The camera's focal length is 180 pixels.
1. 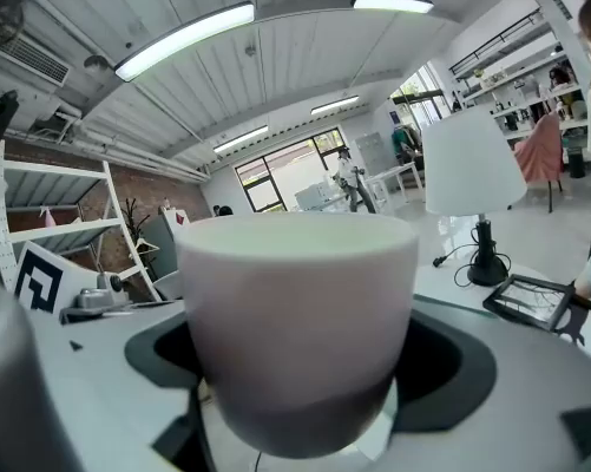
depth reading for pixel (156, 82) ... 1.27 m.
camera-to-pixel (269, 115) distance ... 3.24 m.
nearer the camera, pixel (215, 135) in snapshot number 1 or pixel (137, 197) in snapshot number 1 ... Pixel (137, 197) in snapshot number 1.
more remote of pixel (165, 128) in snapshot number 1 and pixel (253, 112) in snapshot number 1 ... Pixel (253, 112) in snapshot number 1.
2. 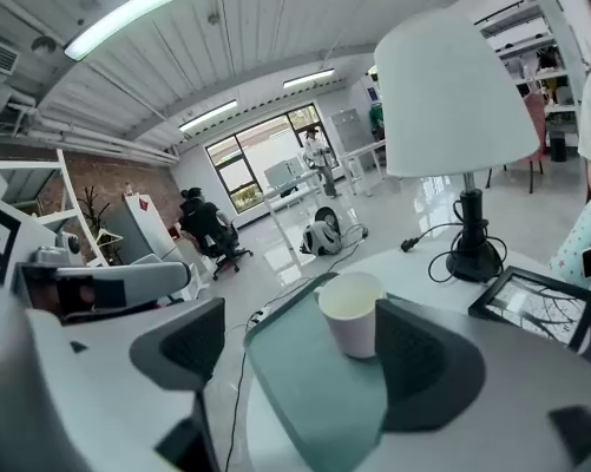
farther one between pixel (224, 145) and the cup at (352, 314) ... Pixel (224, 145).
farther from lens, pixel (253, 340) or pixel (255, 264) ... Pixel (255, 264).
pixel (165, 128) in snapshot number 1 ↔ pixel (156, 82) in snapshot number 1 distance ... 1.02 m.
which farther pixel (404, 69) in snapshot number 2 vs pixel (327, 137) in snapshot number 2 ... Pixel (327, 137) in snapshot number 2.
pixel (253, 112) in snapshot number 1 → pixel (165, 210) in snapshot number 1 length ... 2.28 m.
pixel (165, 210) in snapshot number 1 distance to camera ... 2.03 m.
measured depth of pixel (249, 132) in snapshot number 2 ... 4.02 m.
